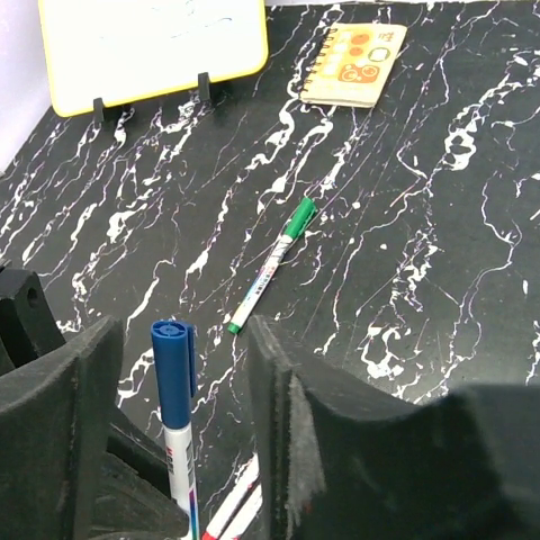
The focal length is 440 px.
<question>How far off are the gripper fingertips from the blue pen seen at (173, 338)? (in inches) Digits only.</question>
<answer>0.5</answer>
